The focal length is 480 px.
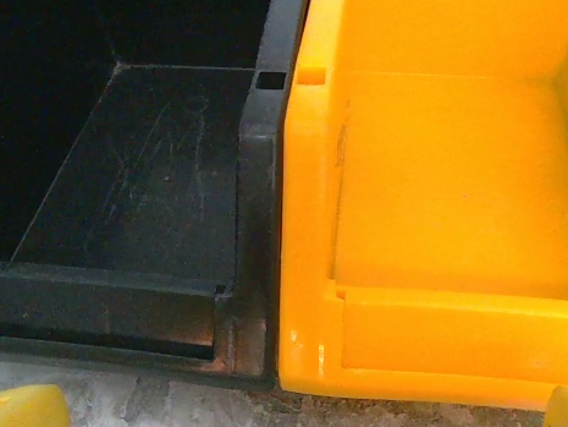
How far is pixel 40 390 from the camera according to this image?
0.283ft

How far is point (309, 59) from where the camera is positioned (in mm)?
121

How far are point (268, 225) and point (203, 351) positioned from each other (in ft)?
0.13

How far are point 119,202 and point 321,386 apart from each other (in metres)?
0.12

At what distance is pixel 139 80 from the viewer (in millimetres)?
252

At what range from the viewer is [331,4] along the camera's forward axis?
0.14 meters

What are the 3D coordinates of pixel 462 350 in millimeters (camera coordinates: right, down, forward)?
(42, 32, 111)

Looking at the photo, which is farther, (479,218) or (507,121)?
(507,121)

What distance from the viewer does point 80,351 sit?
0.13 m

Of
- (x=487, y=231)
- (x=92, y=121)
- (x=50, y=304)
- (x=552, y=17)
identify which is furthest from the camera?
(x=92, y=121)

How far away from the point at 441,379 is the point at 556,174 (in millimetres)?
126

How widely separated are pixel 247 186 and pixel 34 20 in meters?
0.14

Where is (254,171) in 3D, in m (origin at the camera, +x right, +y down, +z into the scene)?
(-0.006, -0.009, 0.107)

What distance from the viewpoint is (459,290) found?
16.4 cm

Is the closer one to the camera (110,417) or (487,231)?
(110,417)

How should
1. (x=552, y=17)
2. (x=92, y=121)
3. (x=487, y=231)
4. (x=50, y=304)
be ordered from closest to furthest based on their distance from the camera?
(x=50, y=304)
(x=487, y=231)
(x=552, y=17)
(x=92, y=121)

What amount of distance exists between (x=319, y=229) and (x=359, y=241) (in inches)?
2.91

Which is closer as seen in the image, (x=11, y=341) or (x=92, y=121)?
(x=11, y=341)

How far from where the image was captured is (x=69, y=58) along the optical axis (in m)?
0.22

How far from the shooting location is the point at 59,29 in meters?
0.21

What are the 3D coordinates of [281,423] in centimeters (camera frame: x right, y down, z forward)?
(-0.1, 6.3, 14.1)

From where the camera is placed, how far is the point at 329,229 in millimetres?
113

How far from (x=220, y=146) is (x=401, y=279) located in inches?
3.96
